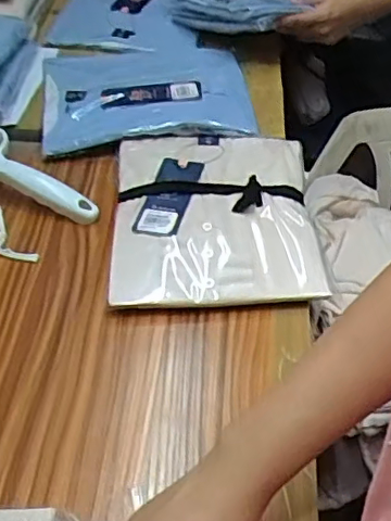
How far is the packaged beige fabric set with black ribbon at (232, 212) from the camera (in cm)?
66.6
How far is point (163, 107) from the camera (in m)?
0.78
